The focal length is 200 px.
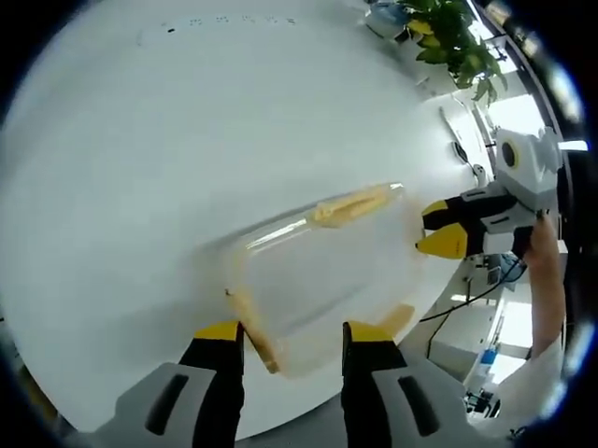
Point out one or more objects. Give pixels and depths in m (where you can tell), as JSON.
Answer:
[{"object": "white worktop", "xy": [168, 140], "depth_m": 0.145}, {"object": "clear container", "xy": [318, 271]}, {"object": "potted plant", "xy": [448, 37]}]

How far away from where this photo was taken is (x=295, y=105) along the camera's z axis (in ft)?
0.66

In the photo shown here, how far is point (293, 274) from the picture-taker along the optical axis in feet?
0.63

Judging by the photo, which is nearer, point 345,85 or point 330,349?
point 330,349

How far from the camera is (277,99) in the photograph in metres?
0.19

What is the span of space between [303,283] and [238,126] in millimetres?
173

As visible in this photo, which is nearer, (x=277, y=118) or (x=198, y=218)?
(x=198, y=218)

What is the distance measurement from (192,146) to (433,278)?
0.44 meters

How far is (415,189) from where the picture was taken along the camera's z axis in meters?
0.29

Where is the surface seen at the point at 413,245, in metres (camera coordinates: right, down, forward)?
(0.191, 0.023, 0.281)

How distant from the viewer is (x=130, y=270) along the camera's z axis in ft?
0.42

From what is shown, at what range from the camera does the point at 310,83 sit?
0.21 metres

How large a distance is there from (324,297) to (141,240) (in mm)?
193

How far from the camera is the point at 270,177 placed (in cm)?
18.7

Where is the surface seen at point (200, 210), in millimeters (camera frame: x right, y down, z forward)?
(-84, -18, 159)

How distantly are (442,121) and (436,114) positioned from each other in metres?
0.04

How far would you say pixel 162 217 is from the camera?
144 mm

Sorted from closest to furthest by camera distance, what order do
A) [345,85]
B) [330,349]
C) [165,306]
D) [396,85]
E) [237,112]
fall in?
[165,306], [237,112], [330,349], [345,85], [396,85]
